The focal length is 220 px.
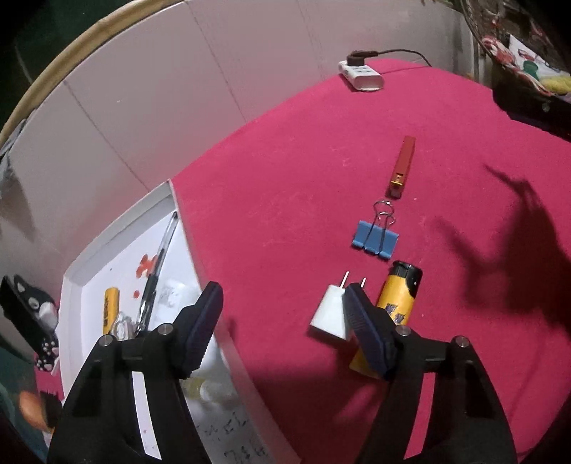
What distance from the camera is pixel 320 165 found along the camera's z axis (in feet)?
0.747

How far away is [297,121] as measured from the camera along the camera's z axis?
0.968ft

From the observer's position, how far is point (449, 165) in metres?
0.177

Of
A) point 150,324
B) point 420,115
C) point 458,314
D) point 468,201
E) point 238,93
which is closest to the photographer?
point 458,314

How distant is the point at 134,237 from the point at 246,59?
1.051 feet

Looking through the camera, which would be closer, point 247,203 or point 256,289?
point 256,289

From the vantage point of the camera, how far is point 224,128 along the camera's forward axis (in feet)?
1.058

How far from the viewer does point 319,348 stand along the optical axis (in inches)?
5.26

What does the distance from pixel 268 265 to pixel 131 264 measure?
0.190 metres

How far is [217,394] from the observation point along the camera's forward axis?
12.8cm

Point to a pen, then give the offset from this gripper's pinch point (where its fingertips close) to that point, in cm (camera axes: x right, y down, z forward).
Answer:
[157,271], offset (-13.4, 0.6, 7.7)

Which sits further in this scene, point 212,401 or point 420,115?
point 420,115

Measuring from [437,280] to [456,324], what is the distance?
0.037 metres

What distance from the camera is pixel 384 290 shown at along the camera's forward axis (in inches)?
5.22

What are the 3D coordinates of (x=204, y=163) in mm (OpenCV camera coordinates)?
(-118, -106, 305)

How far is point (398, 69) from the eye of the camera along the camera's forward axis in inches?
13.34

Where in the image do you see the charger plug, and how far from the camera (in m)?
(330,311), 0.121 m

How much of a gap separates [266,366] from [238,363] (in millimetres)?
21

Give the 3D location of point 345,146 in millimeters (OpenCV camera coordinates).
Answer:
(73, -101, 234)
